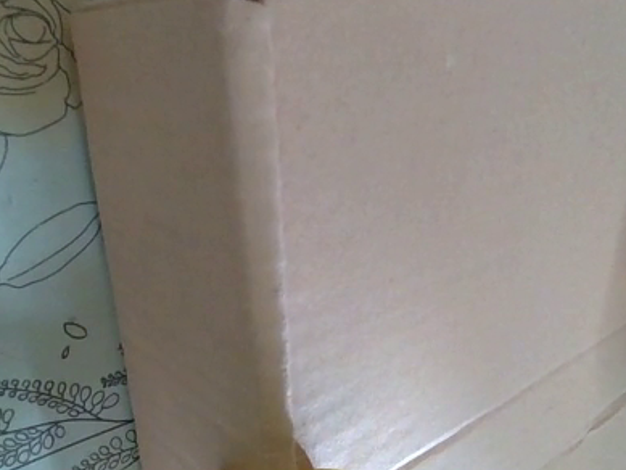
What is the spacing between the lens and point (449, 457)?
11.4 cm

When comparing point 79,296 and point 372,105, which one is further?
point 79,296

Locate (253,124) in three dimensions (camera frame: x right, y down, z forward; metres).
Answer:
(-0.007, -0.012, 0.070)

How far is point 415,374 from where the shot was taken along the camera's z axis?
0.330 feet

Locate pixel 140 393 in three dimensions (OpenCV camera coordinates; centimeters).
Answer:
(-3.0, 2.8, 10.6)

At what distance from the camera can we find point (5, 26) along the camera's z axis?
87 millimetres

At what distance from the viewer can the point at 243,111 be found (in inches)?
2.72

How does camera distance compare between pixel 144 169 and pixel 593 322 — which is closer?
pixel 144 169

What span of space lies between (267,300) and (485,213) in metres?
0.045

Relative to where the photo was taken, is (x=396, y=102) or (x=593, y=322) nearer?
(x=396, y=102)

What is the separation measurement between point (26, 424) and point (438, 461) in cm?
7.2

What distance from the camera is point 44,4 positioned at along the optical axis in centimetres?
9.0

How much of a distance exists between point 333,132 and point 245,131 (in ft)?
0.042

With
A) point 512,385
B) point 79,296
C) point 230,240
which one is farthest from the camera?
point 512,385

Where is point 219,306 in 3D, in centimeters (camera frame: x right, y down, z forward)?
(-1.2, 0.9, 8.0)

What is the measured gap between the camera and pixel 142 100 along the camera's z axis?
3.20 inches

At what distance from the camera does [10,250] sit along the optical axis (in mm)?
93

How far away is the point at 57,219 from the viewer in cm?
9.7

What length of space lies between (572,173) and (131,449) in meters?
0.097

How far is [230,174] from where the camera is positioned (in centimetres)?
7.2

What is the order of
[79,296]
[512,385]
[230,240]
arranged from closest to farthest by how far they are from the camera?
1. [230,240]
2. [79,296]
3. [512,385]

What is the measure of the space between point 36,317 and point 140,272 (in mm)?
20
